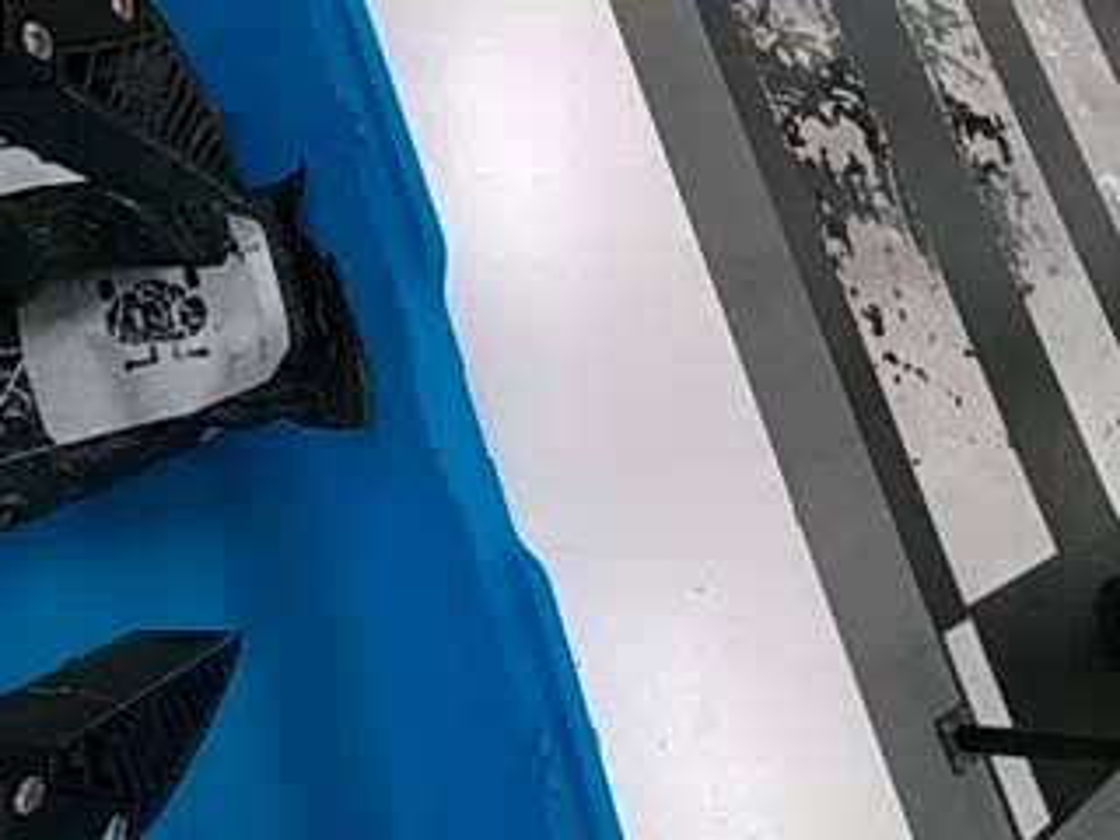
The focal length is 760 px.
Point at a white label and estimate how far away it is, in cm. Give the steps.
Position in the image: (155, 341)
Endpoints: (31, 382), (278, 291)
Size in pixels = √((278 − 31)² + (382 − 291)²) = 263 px
Actual size ≈ 6.5 cm
Distance = focal length × actual size / size in pixels = 760 × 6.5 / 263 = 18.8 cm
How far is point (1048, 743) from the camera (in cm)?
127.6
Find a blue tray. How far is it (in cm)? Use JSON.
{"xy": [330, 544], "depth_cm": 23.7}
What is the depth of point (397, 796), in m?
0.227
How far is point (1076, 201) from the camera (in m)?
2.317
